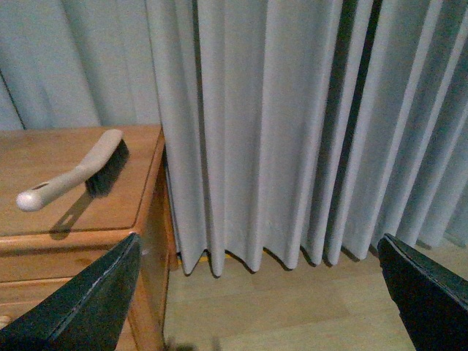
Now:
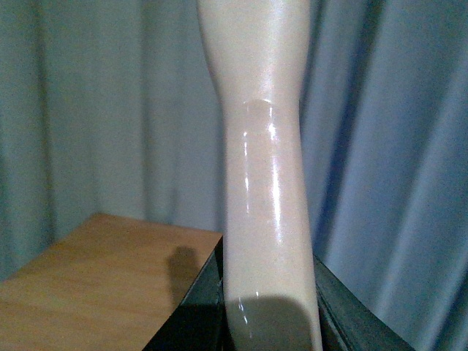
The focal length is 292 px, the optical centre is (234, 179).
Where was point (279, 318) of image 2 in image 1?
moved
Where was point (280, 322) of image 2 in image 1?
moved
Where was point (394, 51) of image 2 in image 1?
out of view
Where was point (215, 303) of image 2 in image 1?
on the gripper
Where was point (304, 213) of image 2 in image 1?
moved
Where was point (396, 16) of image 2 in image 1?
out of view
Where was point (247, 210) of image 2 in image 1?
moved
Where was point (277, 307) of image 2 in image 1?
moved
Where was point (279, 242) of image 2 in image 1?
moved
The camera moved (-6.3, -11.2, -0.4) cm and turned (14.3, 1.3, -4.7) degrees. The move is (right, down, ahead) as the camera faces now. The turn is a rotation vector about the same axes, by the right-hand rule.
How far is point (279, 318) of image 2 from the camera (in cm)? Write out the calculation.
In image 1: it moved, so can't triangulate
Estimated depth ≈ 6.5 cm
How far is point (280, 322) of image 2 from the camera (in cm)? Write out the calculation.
In image 1: it moved, so can't triangulate
Estimated depth ≈ 6.5 cm
